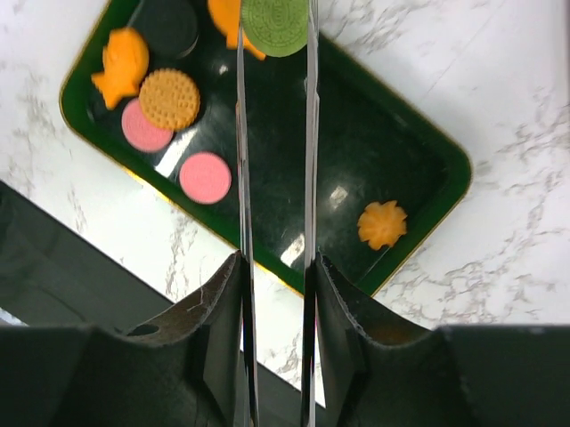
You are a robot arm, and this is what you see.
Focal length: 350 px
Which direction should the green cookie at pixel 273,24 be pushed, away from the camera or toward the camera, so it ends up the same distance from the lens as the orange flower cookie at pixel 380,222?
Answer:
Away from the camera.
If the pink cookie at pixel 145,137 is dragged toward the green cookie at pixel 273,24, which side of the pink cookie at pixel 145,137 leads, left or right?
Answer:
Right.
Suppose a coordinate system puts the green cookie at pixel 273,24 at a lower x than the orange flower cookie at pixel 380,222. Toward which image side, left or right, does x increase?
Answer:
Right.
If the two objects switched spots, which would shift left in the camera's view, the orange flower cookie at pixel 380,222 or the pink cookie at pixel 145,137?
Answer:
The orange flower cookie.
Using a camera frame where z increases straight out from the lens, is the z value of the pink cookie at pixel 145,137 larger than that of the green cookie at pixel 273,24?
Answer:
Yes.
